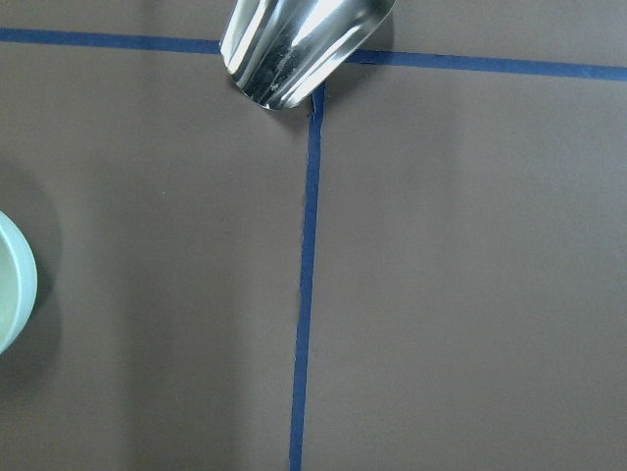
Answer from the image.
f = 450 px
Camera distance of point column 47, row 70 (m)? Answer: 0.338
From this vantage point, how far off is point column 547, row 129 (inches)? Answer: 13.6
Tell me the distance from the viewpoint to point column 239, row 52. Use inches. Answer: 12.9
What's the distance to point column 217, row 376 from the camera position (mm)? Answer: 357
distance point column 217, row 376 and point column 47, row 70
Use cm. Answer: 26.6
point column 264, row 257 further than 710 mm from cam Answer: No
